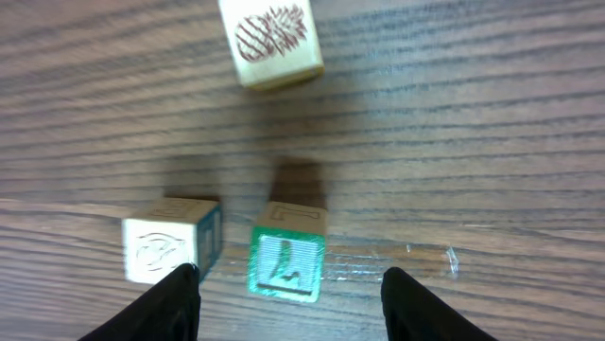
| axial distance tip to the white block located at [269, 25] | 4.1 centimetres |
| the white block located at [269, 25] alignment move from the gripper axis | 1.0 centimetres left, 7.2 centimetres up |
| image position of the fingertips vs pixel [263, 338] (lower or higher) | higher |
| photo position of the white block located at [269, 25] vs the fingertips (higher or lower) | higher |
